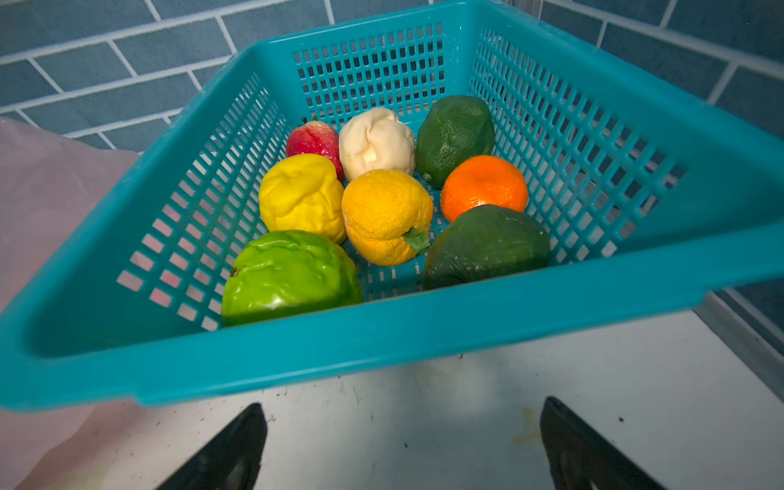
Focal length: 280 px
To line the gripper up with the fruit, it should move 0.007 meters to the left and 0.038 meters up.
Projected onto the approach axis, the distance from the fingertips to the fruit comes to 0.101 meters.
